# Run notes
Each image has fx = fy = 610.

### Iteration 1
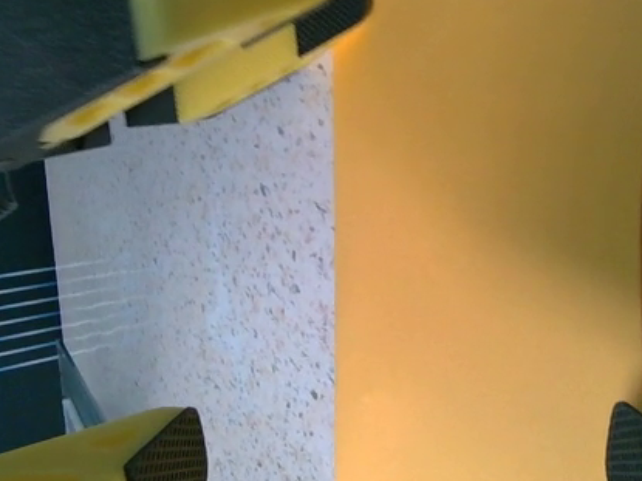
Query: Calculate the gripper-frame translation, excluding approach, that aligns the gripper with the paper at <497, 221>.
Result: 20mm to the right, then 13mm up
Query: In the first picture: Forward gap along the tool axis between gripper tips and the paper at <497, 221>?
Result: 48mm

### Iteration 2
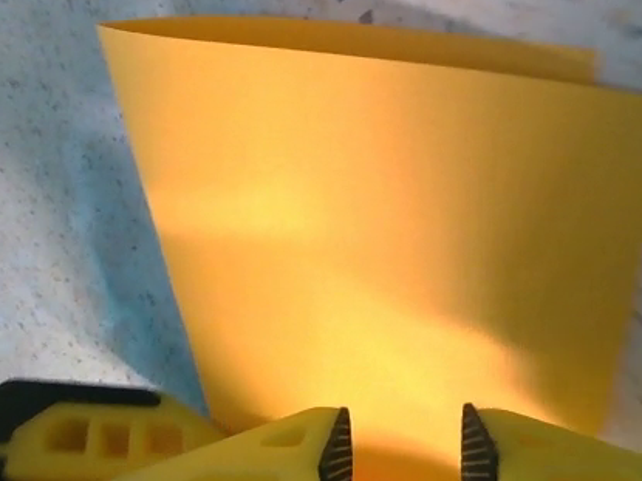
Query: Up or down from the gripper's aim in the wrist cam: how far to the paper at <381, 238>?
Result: 22mm up
